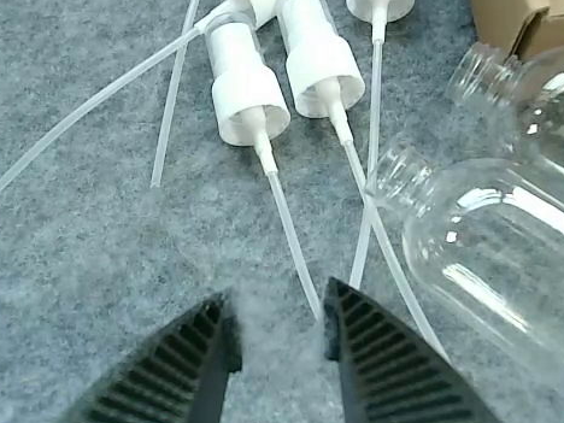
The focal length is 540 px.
So how much further back is pixel (75, 109) than pixel (306, 348), then? In metres, please. Round it.

0.03

What's the distance to pixel (334, 60) from the camera position? In metres, please. Round it.

0.17

What's the depth to pixel (212, 199)? In metres, please. Round it.

0.17

Depth of pixel (66, 271) from the viewer? In metres, please. Round it.

0.17

Could you tell me how far apart pixel (4, 356) and pixel (63, 307) really are? In metres, please. Round it.

0.02

